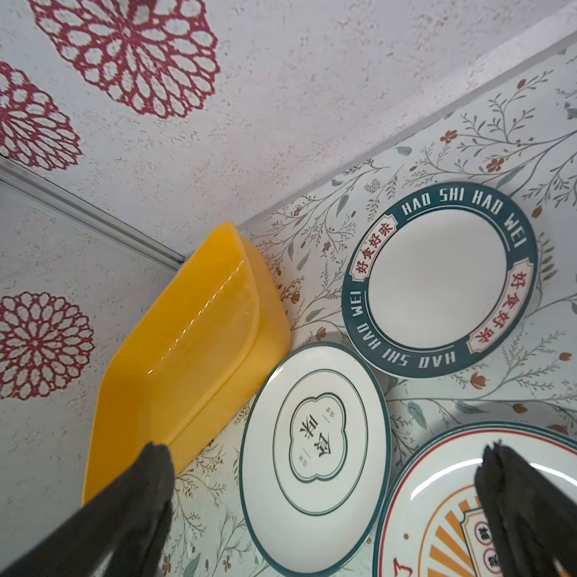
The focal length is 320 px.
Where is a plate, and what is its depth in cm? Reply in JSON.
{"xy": [444, 263], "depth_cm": 30.5}
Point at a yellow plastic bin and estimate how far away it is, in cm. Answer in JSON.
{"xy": [200, 353], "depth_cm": 50.3}
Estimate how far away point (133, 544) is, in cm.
8.0
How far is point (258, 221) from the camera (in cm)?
56.8
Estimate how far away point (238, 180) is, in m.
0.559
